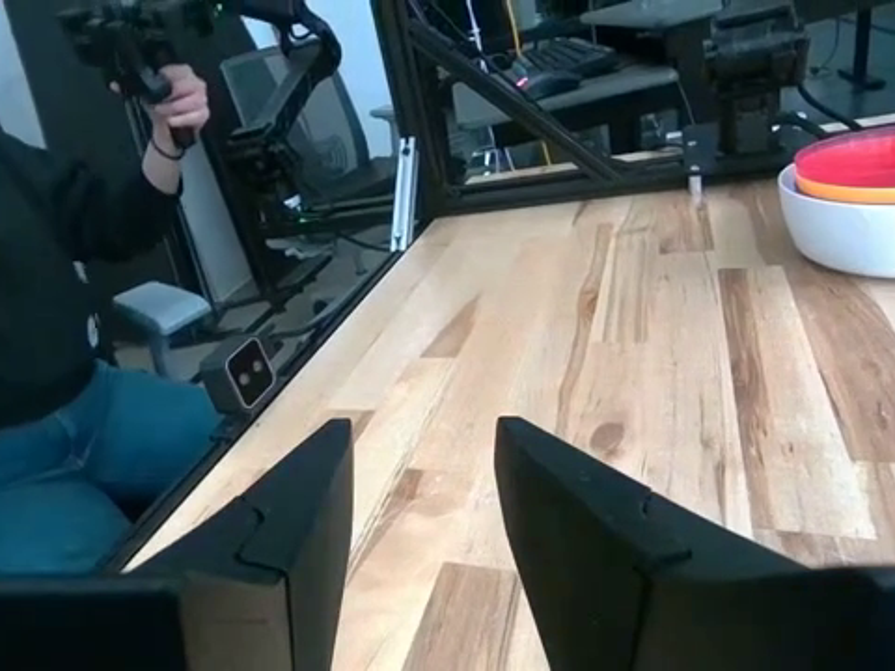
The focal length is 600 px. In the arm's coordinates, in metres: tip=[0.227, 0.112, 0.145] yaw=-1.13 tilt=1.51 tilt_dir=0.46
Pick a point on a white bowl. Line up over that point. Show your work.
White bowl: at (875, 241)
Where the gripper would land: below the image
Gap right in the image ≈ 0.297 m
Gap up in the image ≈ 0.297 m
Image right, in the arm's axes = (cos(yaw), sin(yaw)) = (cos(-1.13), sin(-1.13)) = (0.427, -0.904)
Image up, in the arm's axes = (-sin(yaw), cos(yaw)) = (0.904, 0.427)
Move = gap right × image right + gap up × image up = 0.297 × (0.427, -0.904) + 0.297 × (0.904, 0.427) = (0.395, -0.142) m
Target = tip + move = (0.227, 0.112) + (0.395, -0.142) = (0.622, -0.030) m
Length of the move = √(0.395² + (-0.142)²) = 0.420 m
Lined up before the move (within 0.02 m)? 0.420 ≥ 0.02, so no
